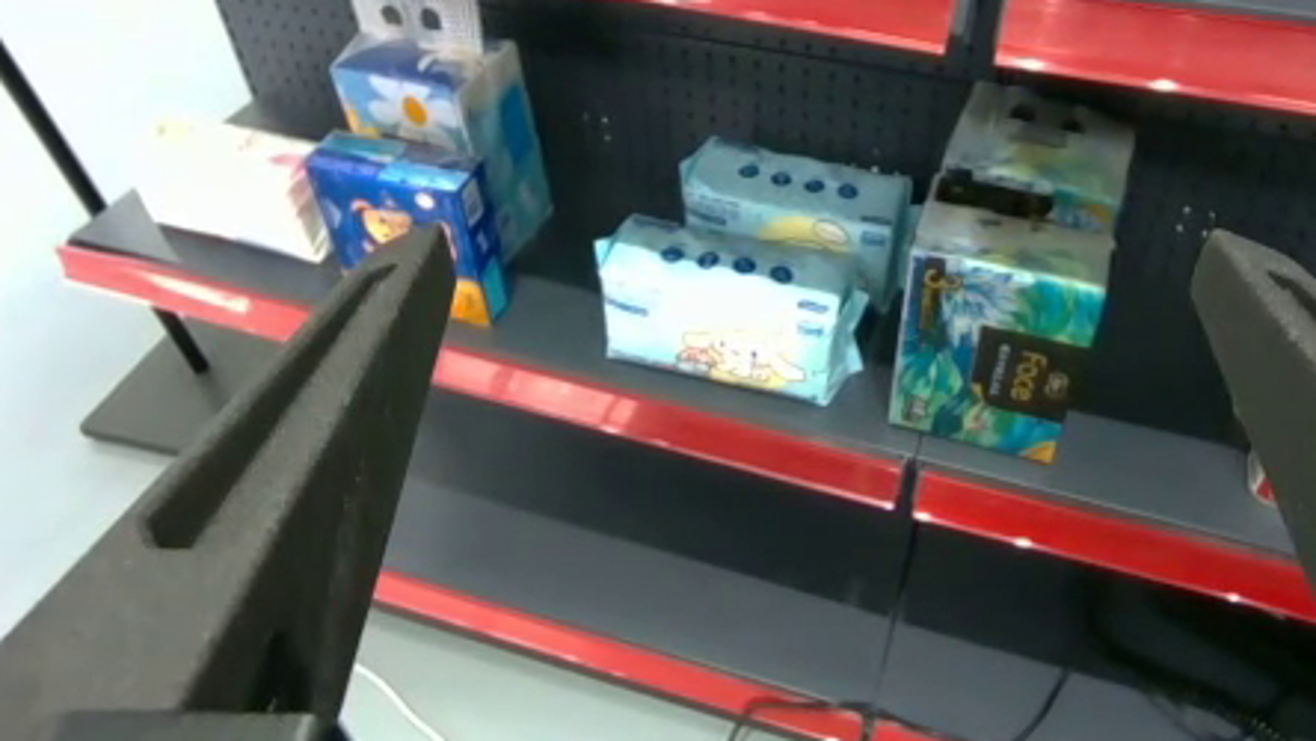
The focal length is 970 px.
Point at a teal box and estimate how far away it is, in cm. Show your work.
Position in the image: (736, 306)
Opposite edges: (600, 279), (855, 336)
Size in pixels = √((855 − 600)² + (336 − 279)²) = 261 px
Real size ≈ 20.9 cm
Distance from the camera = focal length × real size / size in pixels = 970 × 20.9 / 261 = 77.7 cm
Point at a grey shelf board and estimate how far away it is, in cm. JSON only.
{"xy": [1163, 478], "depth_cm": 75.4}
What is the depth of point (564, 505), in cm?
115.6
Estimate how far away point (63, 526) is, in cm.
128.6
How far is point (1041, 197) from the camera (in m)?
0.696
